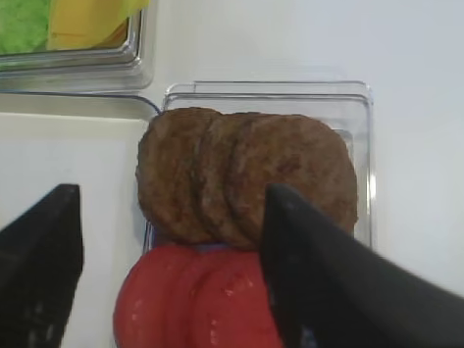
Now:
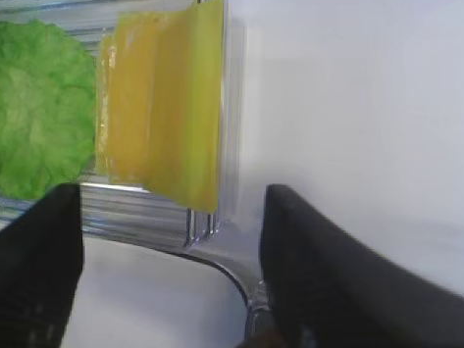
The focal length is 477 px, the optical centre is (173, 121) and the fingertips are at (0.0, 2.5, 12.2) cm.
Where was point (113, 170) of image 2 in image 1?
[62, 43]
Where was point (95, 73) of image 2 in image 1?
out of view
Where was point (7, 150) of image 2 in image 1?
out of view
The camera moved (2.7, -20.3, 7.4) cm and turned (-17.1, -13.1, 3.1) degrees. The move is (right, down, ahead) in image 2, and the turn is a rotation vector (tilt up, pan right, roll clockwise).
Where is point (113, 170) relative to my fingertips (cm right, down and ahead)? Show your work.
In image 1: (62, 43)
Lens distortion: small
With the camera's turn undone = (62, 43) rotated by (17.1, 13.1, -3.1) degrees = (160, -108)
Disparity in y = -108 - 170 = -278 px
Pixels from centre = -108 - 121 = -229 px
Depth = (focal length * move down - pixels from centre * move ahead) / disparity = (477 * (-20.3) - (-229) * 7.4) / (-278) = (-9683.1 - (-1694.6)) / (-278) = -7988.5 / (-278) = 28.7 cm
Right of the camera = (x - centre x) * depth / focal length = (113 - 173) * 28.7 / 477 = -3.6 cm
Down from the camera = (y - centre y) * depth / focal length = (170 - 121) * 28.7 / 477 = 2.9 cm
Offset = (right, down, depth) - fingertips = (-3.6, 2.9, 28.7) - (0.0, 2.5, 12.2) = (-3.6, 0.4, 16.5) cm
Would closing now pinch that exact spot? no
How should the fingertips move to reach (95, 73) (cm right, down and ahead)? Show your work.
In image 1: out of view, so can't triangulate
Depth ~ 30.6 cm
Right of the camera = (x - centre x) * depth / focal length = (95 - 173) * 30.6 / 477 = -5.0 cm
Down from the camera = (y - centre y) * depth / focal length = (73 - 121) * 30.6 / 477 = -3.1 cm
Offset = (right, down, depth) - fingertips = (-5.0, -3.1, 30.6) - (0.0, 2.5, 12.2) = (-5.0, -5.6, 18.4) cm
Would closing now pinch that exact spot? no
